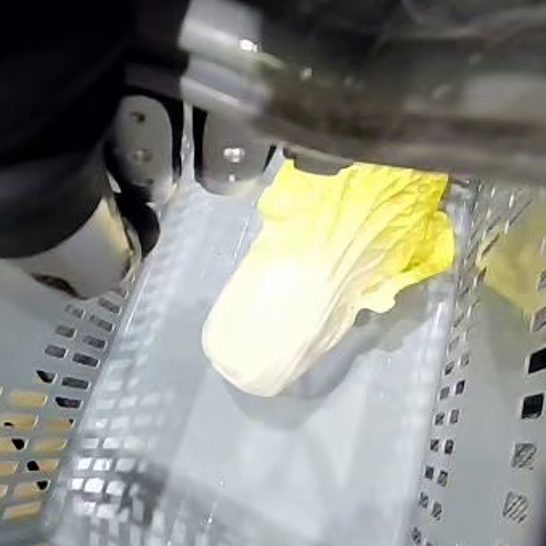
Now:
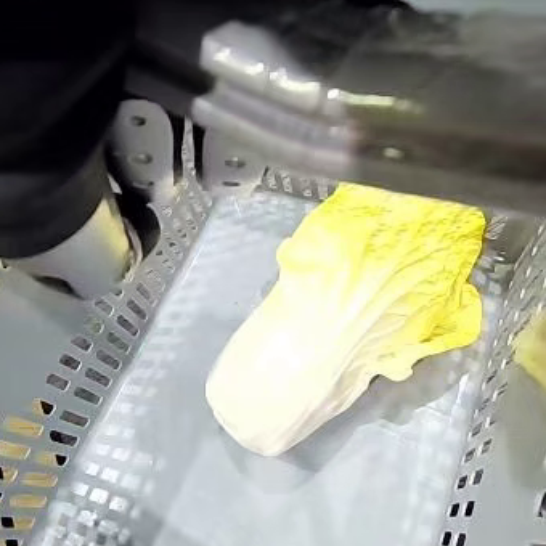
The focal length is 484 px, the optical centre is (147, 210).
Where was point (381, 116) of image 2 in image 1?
moved
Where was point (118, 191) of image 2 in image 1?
on the gripper
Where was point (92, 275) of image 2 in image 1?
on the gripper
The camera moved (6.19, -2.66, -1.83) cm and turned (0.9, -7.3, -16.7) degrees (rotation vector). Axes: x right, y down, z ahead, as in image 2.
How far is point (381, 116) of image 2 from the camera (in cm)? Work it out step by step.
Same point in image 1: it moved, so can't triangulate
Depth by eye ≈ 5.3 cm
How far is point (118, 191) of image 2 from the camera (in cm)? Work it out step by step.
Same point in image 1: it moves with the camera, so can't triangulate
Depth by eye ≈ 10.4 cm
